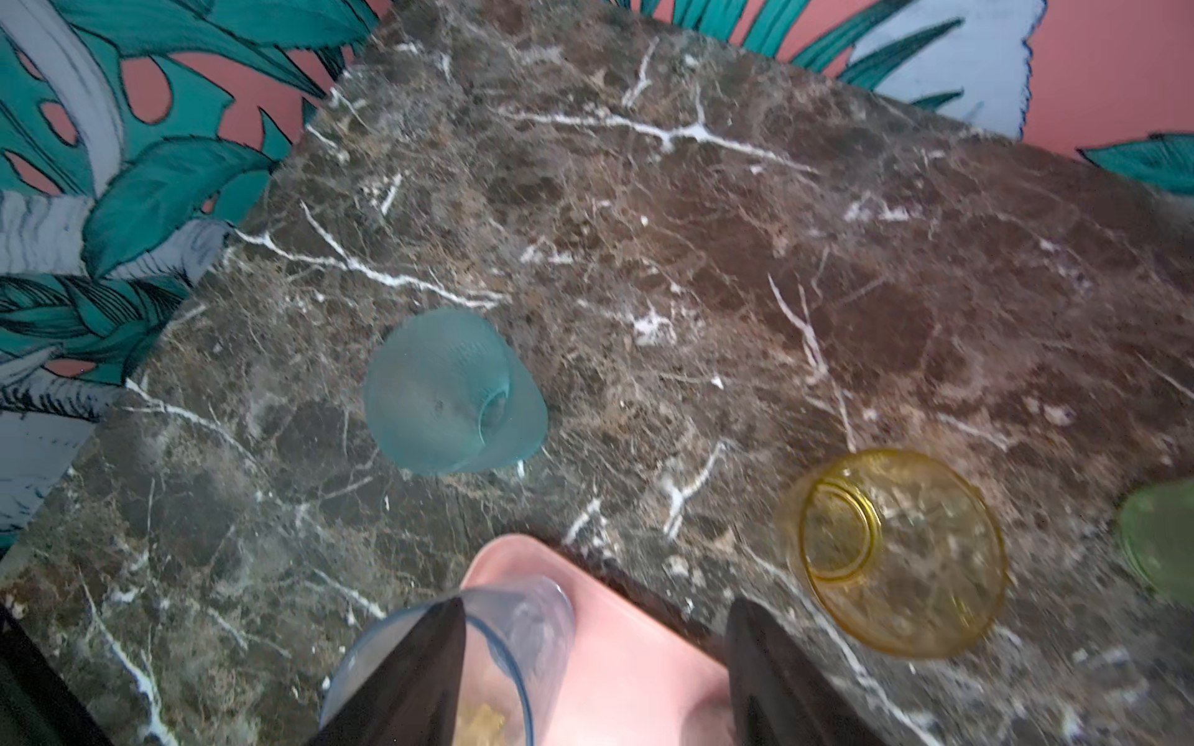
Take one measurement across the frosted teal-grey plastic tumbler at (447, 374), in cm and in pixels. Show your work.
True size ≈ 8.1 cm
Edge pixels: (435, 310), (467, 471)
Size in pixels = √((467 - 435)² + (471 - 310)²) = 164 px
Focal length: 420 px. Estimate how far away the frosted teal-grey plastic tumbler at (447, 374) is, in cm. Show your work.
Depth = focal length · true size / size in pixels = 420 · 8.1 / 164 = 20.7 cm
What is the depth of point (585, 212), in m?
0.349
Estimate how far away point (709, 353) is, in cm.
30.8
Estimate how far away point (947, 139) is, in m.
0.313
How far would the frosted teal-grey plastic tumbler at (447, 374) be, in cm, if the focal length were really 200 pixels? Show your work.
Depth = focal length · true size / size in pixels = 200 · 8.1 / 164 = 9.9 cm
